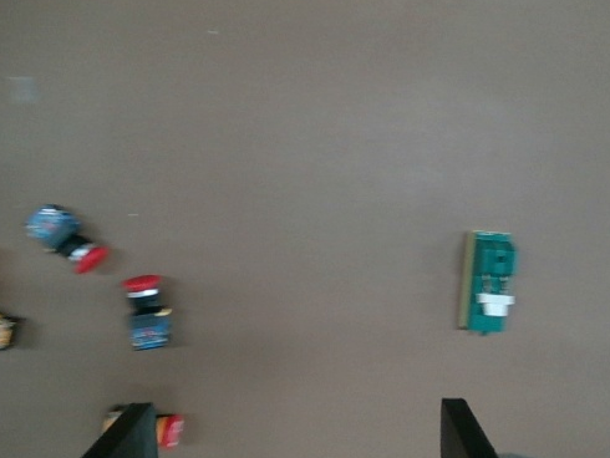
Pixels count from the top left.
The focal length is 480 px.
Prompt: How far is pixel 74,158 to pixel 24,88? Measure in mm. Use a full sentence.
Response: Between pixel 74,158 and pixel 24,88, the distance is 90 mm.

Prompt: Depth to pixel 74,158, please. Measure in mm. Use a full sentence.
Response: The distance between the lens and pixel 74,158 is 543 mm.

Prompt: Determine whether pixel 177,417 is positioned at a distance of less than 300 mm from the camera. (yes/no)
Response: No.

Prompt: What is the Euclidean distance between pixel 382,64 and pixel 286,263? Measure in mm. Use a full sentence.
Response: As the crow flies, pixel 382,64 to pixel 286,263 is 260 mm.

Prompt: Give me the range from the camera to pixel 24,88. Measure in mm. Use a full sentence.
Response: The distance between the lens and pixel 24,88 is 535 mm.

